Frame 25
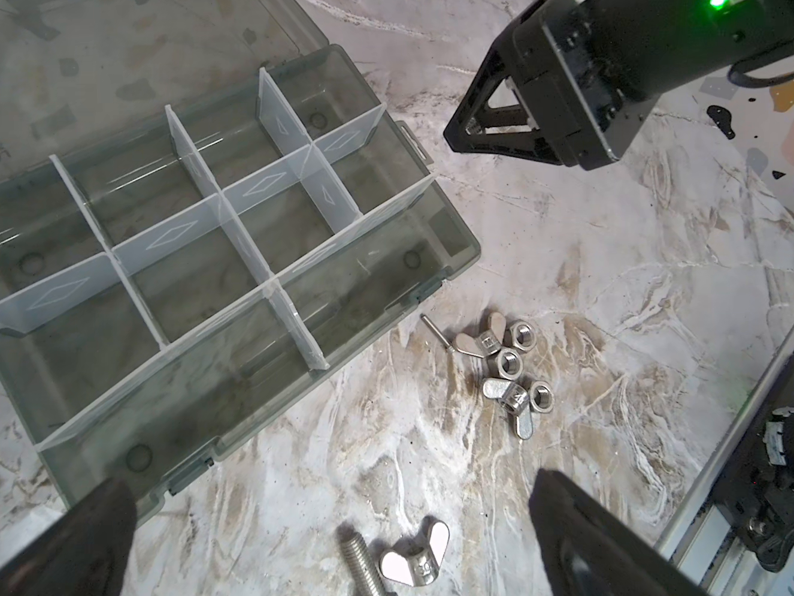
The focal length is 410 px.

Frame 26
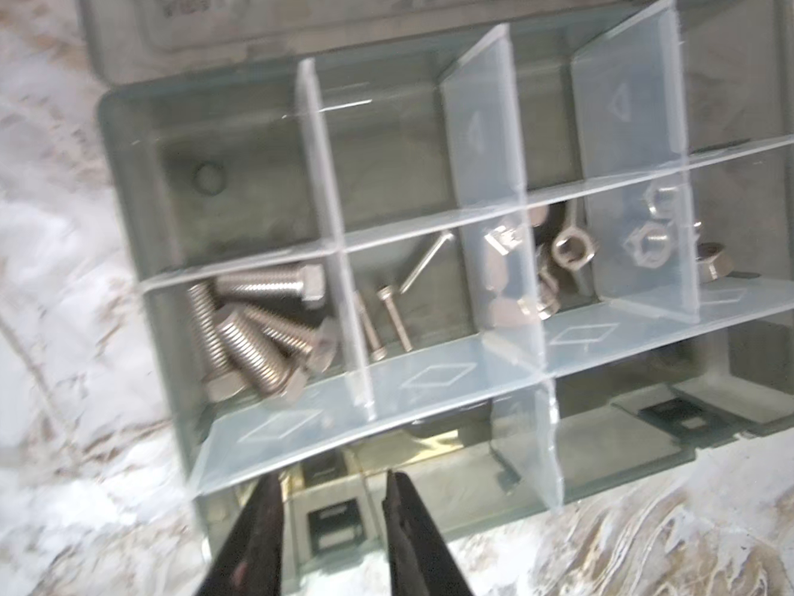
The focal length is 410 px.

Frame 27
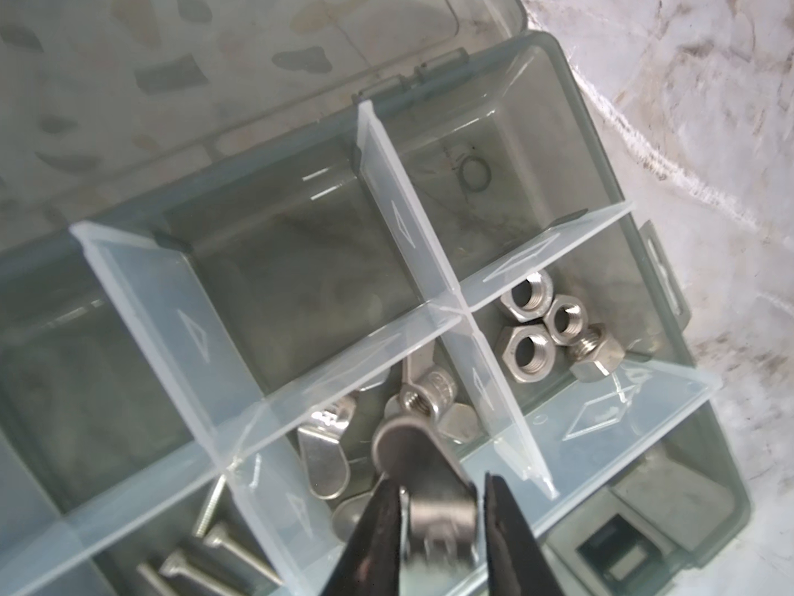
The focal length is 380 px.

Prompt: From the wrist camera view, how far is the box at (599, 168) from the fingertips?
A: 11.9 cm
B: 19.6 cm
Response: A: 11.9 cm

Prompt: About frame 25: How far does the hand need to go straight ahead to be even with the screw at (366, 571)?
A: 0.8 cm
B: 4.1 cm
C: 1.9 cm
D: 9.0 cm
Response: D: 9.0 cm

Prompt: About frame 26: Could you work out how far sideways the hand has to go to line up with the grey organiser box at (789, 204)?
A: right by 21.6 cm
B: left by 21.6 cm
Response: A: right by 21.6 cm

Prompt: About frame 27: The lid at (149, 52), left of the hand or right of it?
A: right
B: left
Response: B: left

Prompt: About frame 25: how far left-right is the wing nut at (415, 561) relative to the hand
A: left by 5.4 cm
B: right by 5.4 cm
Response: B: right by 5.4 cm

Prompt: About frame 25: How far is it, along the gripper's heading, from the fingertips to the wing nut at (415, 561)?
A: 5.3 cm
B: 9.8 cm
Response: B: 9.8 cm

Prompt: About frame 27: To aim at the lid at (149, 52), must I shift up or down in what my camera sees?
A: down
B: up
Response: B: up

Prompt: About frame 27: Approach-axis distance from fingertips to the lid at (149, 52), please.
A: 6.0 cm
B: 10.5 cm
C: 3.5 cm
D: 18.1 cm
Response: B: 10.5 cm

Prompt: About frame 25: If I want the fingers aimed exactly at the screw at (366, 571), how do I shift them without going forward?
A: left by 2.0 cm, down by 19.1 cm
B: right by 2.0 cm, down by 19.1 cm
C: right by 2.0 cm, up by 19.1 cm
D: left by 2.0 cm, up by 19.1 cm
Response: B: right by 2.0 cm, down by 19.1 cm

